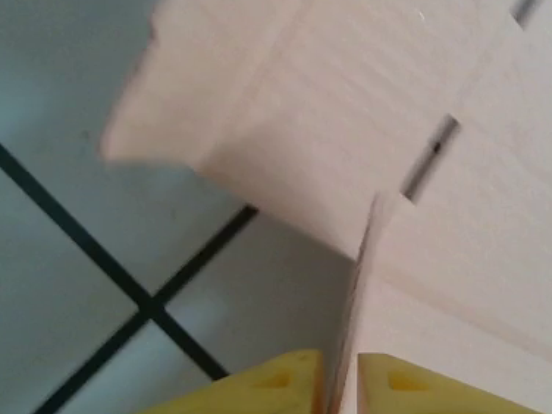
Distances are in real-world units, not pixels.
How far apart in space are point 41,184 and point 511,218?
4.53 inches

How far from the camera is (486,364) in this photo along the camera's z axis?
0.493 feet

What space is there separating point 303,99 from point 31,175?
0.247ft

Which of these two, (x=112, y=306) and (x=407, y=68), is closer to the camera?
(x=407, y=68)

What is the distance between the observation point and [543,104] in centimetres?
13.0

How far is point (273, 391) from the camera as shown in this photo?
0.258 feet

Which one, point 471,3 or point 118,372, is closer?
point 471,3

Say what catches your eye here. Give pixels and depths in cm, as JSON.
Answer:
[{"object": "paper box", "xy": [526, 107], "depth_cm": 12.8}]

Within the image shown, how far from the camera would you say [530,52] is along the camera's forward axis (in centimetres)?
12.3

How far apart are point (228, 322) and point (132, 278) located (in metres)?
0.027

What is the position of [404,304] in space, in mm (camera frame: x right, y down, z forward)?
(30, 22, 133)

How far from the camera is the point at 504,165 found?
0.132m

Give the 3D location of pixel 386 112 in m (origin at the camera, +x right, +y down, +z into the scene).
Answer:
(0.023, -0.019, 0.117)

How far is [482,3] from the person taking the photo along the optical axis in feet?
0.378

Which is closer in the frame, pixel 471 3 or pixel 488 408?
pixel 488 408

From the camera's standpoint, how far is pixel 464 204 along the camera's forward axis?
0.131m

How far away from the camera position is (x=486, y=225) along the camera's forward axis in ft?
0.444
